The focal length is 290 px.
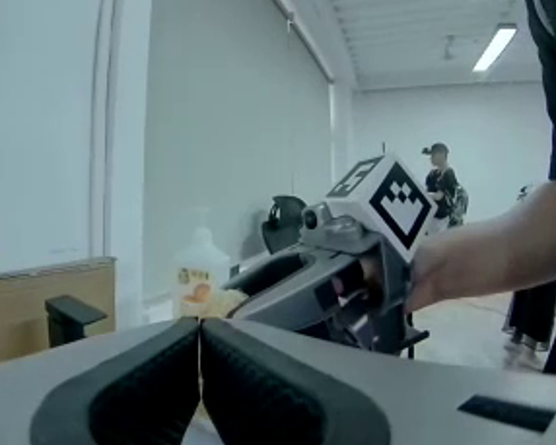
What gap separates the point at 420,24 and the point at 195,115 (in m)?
3.375

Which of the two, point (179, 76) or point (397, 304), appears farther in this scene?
point (179, 76)

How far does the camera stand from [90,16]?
42.5 cm

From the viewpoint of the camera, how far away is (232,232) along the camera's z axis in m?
1.567

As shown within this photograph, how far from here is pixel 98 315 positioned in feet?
1.088

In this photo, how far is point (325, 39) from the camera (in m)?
3.105

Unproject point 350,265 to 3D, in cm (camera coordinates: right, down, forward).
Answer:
(5.5, 3.2, 22.9)

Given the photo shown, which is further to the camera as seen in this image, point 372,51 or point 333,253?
point 372,51

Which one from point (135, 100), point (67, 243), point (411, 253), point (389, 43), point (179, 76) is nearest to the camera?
point (411, 253)

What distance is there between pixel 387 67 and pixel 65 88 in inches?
188.42

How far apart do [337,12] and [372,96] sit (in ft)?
5.774

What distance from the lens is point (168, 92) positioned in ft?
3.452

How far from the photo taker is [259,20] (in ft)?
6.179

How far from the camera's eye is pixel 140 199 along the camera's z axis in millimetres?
579

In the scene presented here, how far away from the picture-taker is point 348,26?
10.456 feet

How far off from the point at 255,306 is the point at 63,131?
0.475 m

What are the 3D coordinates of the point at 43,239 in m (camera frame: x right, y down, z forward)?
(-0.392, 0.044, 0.399)

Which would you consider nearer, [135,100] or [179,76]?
[135,100]

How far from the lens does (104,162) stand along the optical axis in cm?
49.6

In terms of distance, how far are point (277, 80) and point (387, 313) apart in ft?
7.309

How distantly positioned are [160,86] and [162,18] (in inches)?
12.87

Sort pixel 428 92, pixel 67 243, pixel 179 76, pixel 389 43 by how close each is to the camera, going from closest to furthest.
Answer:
pixel 67 243 → pixel 179 76 → pixel 389 43 → pixel 428 92

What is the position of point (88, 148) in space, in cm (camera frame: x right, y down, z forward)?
(-35.9, -13.7, 46.8)
